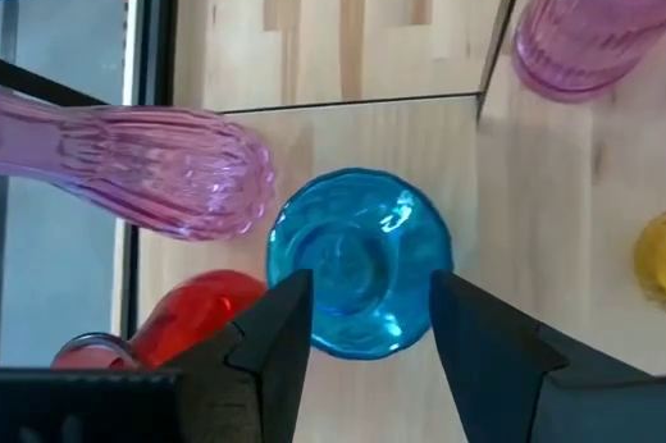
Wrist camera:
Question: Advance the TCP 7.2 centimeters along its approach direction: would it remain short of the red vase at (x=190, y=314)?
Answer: no

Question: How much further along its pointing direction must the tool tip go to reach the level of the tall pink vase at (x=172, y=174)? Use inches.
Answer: 3 inches

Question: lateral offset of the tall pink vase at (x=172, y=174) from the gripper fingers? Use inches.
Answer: 3 inches to the left

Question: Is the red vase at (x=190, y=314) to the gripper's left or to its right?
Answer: left

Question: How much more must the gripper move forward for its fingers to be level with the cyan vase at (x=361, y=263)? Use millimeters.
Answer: 19 millimeters

